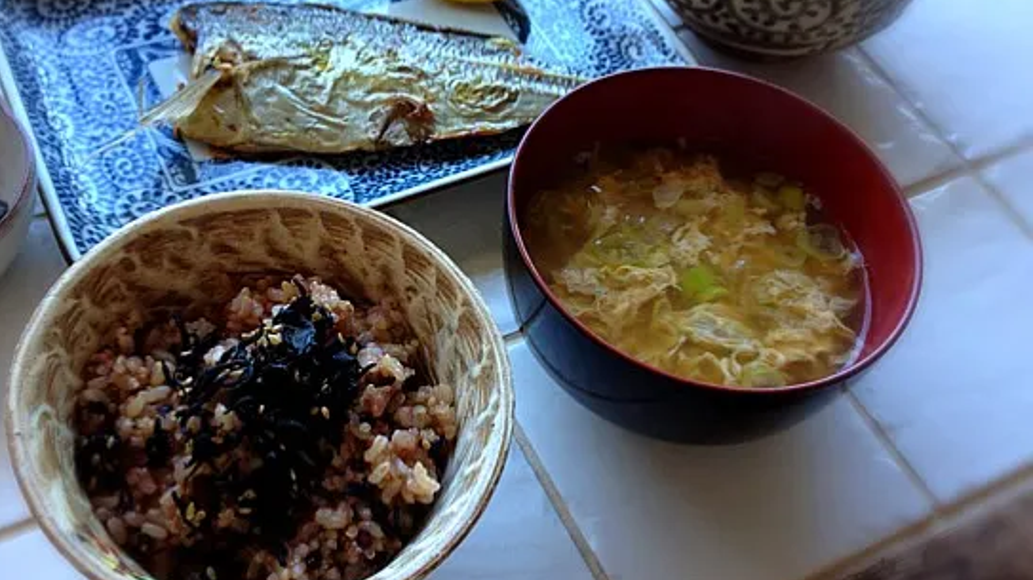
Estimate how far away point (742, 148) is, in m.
0.304
